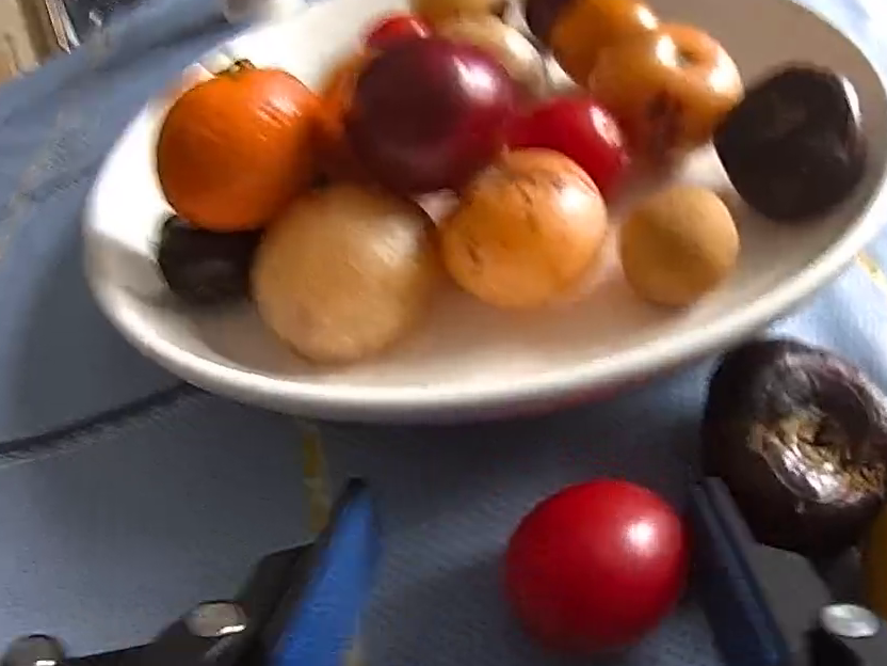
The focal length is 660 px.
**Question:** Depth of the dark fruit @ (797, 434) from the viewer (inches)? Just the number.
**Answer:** 4.6

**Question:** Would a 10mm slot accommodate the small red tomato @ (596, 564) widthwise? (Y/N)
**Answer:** N

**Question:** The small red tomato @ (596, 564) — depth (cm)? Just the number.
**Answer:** 9.6

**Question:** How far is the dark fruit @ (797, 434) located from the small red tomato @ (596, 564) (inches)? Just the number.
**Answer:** 1.9

